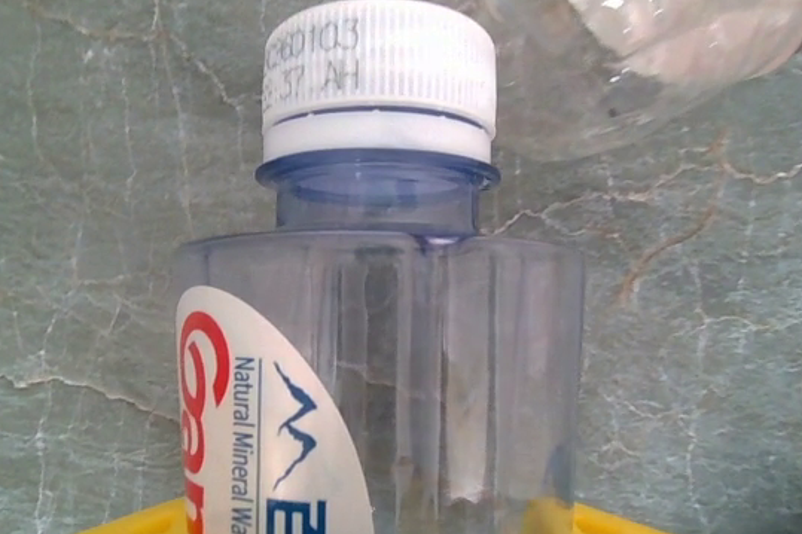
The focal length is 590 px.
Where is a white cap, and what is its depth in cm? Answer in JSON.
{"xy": [403, 67], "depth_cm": 6.8}
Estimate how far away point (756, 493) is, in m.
0.129
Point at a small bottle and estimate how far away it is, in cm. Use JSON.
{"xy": [380, 354], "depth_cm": 6.3}
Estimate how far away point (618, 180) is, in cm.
12.6
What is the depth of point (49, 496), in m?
0.117
